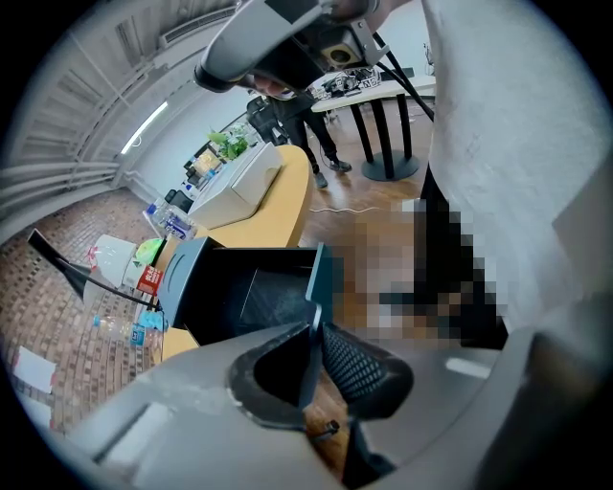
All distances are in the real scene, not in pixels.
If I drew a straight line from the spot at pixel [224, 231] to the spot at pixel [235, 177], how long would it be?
5.9 inches
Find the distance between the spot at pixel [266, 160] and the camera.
11.8 inches
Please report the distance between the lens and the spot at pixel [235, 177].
10.0 inches
